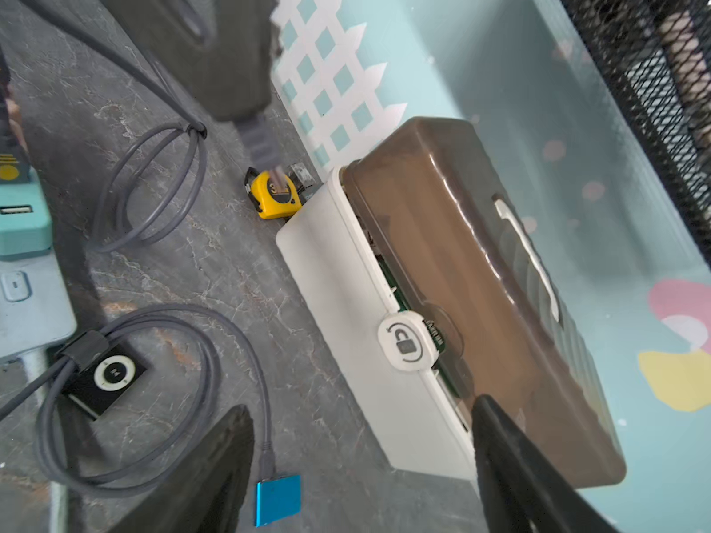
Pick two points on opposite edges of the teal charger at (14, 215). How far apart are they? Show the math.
Actual size ≈ 4.4 cm
Opposite edges: (5, 182), (25, 256)
Apparent size = √((25 − 5)² + (256 − 182)²) = 77 px
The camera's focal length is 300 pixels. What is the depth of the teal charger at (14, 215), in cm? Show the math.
Depth = focal length × actual size ÷ apparent size = 300 × 4.4 ÷ 77 = 17.1 cm
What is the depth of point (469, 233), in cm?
23.1
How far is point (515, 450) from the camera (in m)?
0.072
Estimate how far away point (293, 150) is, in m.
0.453
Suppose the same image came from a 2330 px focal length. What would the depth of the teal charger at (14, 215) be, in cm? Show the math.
Depth = focal length × actual size ÷ apparent size = 2330 × 4.4 ÷ 77 = 133.1 cm
